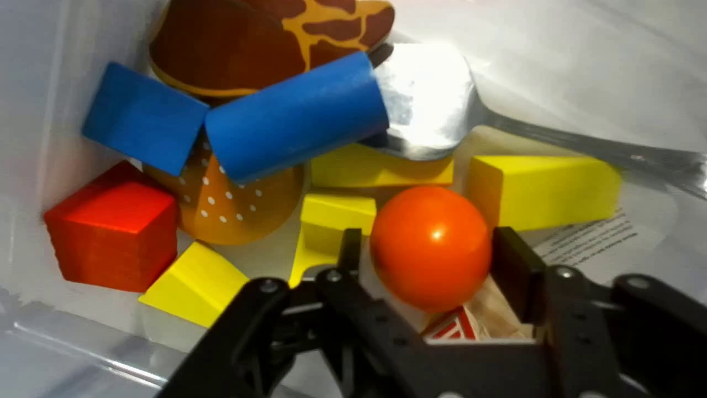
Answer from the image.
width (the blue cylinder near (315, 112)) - 0.027 m
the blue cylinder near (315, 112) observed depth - 0.131 m
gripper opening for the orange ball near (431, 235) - 0.048 m
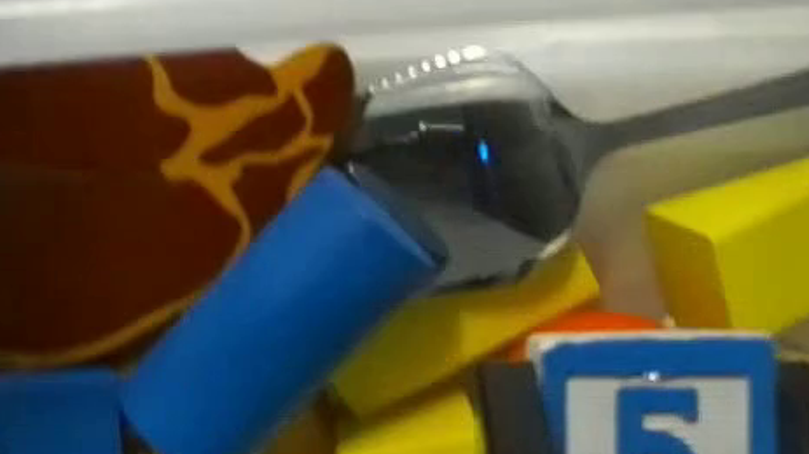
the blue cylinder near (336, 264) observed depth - 0.229 m
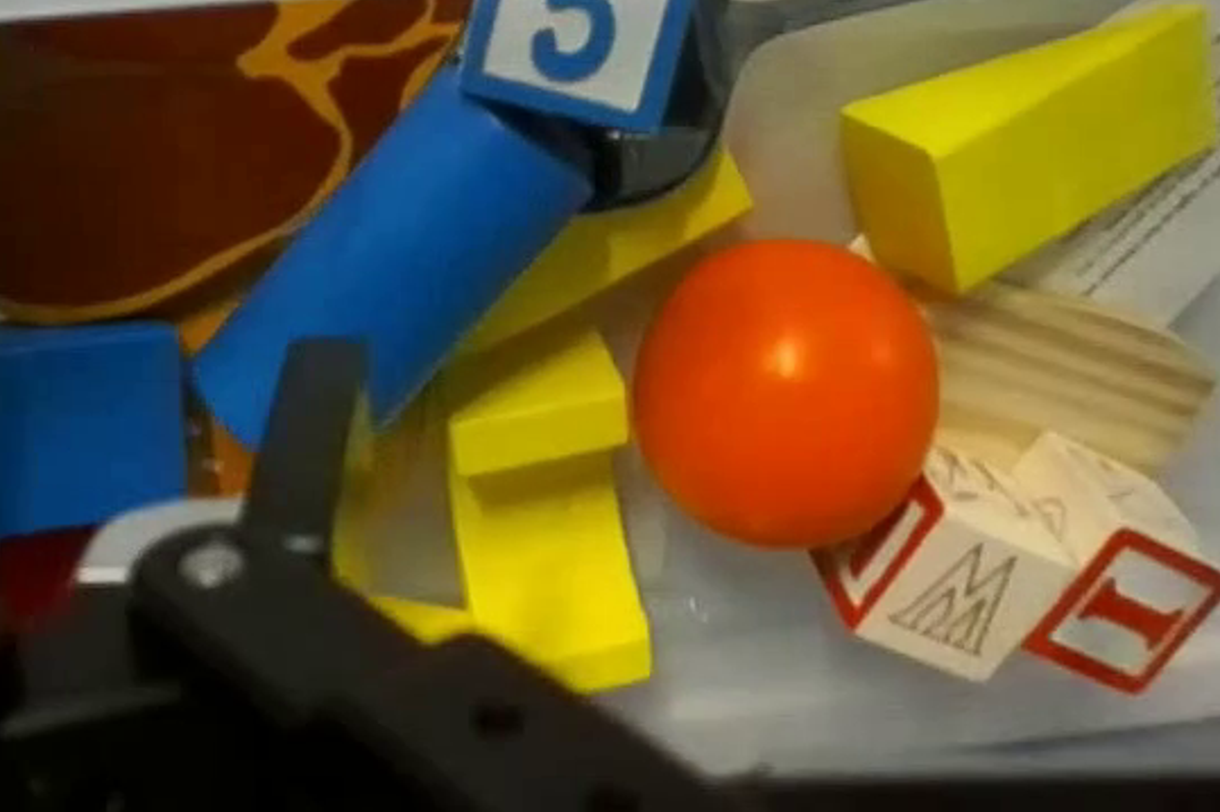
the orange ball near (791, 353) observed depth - 0.261 m
